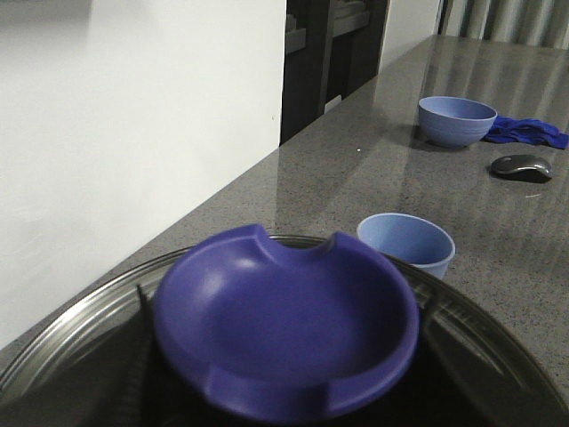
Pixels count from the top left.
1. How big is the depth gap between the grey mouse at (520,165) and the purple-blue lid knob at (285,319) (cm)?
Approx. 65 centimetres.
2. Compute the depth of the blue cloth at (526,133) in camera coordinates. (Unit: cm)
Approx. 92 centimetres.
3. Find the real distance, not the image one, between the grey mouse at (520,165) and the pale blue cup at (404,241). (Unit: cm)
Approx. 43 centimetres.
